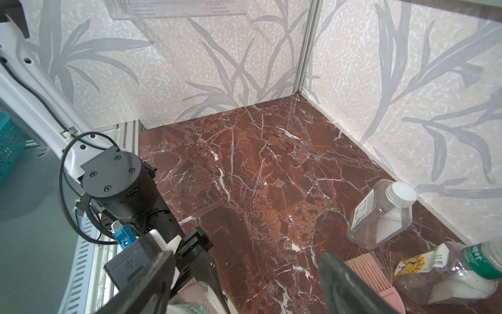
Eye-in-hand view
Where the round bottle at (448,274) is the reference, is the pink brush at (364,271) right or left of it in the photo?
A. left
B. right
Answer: A
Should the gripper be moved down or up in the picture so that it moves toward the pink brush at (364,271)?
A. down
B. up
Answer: A
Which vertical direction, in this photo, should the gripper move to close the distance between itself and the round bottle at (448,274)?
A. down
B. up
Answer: A
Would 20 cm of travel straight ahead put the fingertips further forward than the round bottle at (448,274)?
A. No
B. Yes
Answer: B
